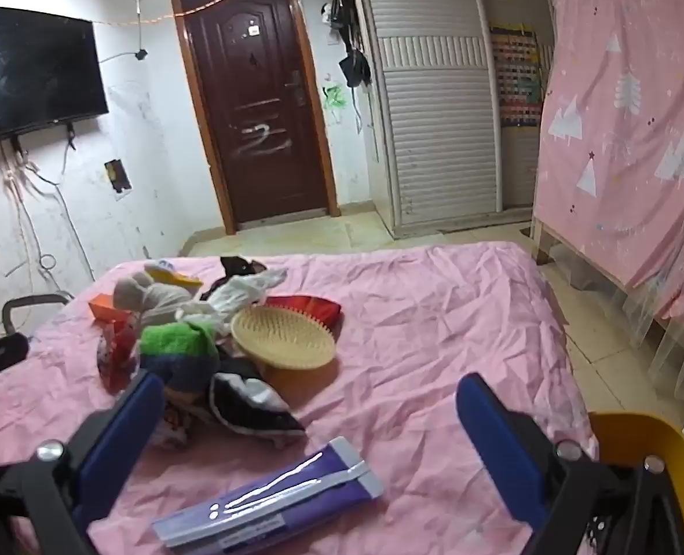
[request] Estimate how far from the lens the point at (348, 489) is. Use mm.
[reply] It's 158 mm away.
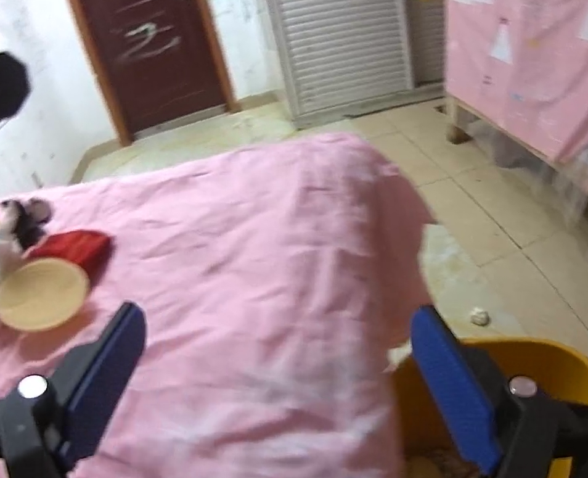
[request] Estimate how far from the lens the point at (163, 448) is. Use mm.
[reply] It's 139 mm away.
